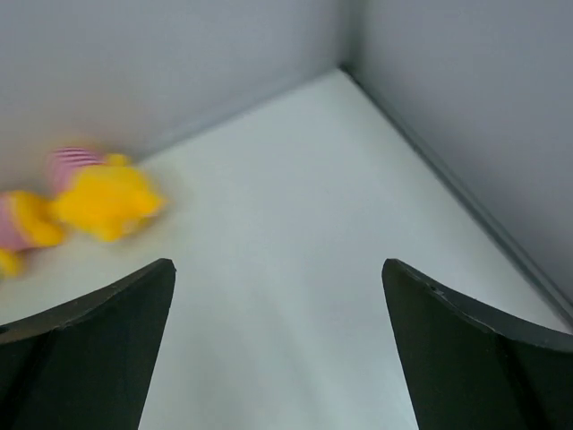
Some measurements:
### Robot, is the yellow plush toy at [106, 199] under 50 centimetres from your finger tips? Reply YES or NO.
YES.

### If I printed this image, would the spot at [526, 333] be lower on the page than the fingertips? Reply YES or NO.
YES.

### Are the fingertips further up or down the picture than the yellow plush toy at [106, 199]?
Down.

